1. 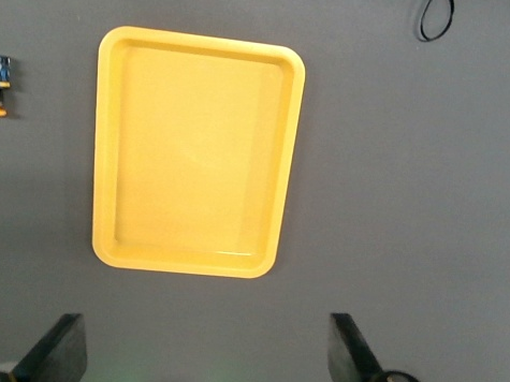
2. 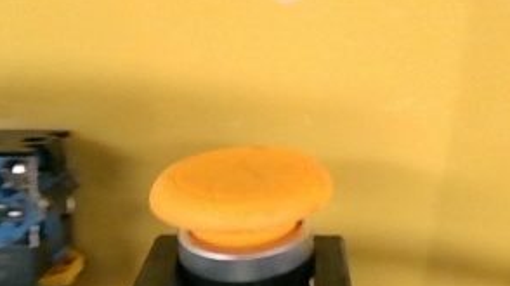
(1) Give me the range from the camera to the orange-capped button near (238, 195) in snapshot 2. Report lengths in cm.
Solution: approx. 13.5 centimeters
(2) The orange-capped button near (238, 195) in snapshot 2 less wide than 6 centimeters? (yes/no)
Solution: yes
